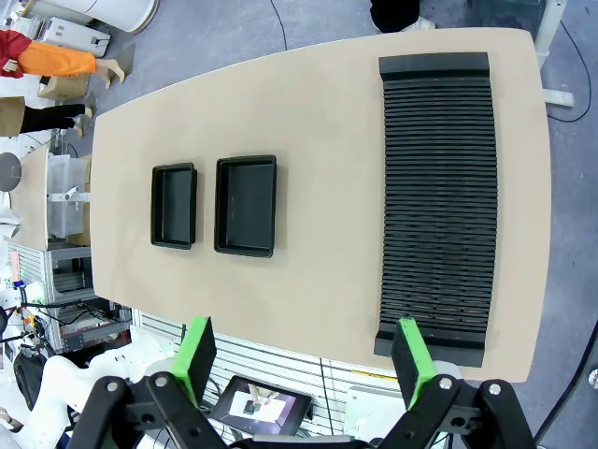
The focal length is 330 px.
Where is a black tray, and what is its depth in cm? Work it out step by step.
Location: (246, 180)
Edges: (243, 254), (246, 156)
Apparent size = √((246 - 243)² + (254 - 156)²) = 98 px
Real size ≈ 18.9 cm
Distance from the camera = focal length × real size / apparent size = 330 × 18.9 / 98 = 63.6 cm
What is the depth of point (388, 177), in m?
0.514
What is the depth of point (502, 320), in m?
0.455
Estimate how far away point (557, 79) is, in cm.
98.5
